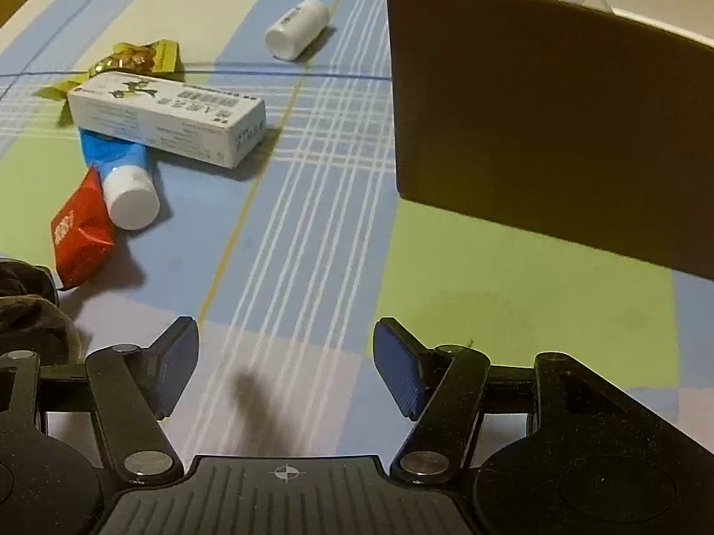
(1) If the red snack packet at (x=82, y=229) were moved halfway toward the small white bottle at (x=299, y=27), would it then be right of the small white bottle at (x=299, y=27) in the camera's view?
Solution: No.
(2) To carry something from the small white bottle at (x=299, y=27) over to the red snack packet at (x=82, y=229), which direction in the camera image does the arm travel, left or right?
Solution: Left.
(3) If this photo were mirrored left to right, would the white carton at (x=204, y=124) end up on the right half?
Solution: Yes.
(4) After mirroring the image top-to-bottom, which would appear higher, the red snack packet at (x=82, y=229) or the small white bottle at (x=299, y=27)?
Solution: The red snack packet.
